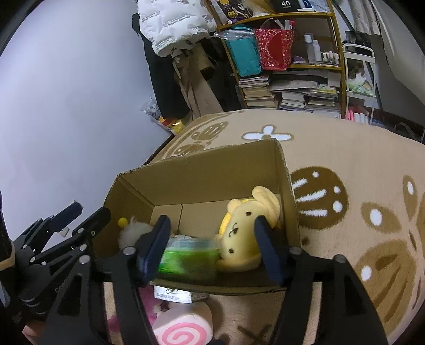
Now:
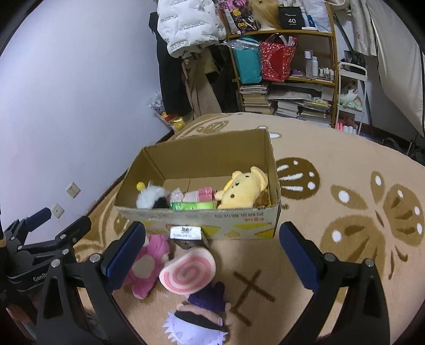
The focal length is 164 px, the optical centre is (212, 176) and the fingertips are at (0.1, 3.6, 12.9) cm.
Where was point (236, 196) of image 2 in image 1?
[236, 250]
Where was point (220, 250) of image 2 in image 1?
[221, 300]
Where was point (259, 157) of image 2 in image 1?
[269, 175]
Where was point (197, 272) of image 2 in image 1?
[189, 337]
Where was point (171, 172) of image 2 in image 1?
[160, 198]
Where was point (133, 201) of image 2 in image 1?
[115, 240]
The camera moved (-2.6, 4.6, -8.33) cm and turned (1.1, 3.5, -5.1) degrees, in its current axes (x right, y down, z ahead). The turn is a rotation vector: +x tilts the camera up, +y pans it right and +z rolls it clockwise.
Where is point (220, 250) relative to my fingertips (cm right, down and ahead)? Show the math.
Same point in image 1: (221, 300)
Lens distortion: too large to triangulate
Depth ≈ 25.1 cm
Right of the camera ≈ 1.3 cm
Down from the camera ≈ 12.2 cm
Offset = (right, down, depth) - fingertips = (1.3, 12.2, 25.1) - (0.1, 3.6, 12.9) = (1.2, 8.6, 12.2) cm
Would closing now pinch that exact spot? no
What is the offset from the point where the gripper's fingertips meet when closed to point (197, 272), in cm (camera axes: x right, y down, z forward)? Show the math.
Same point in image 1: (189, 337)
Lens distortion: too large to triangulate
Depth ≈ 18.7 cm
Right of the camera ≈ -2.0 cm
Down from the camera ≈ 12.6 cm
Offset = (right, down, depth) - fingertips = (-2.0, 12.6, 18.7) - (0.1, 3.6, 12.9) = (-2.1, 9.0, 5.8) cm
Would closing now pinch that exact spot? no
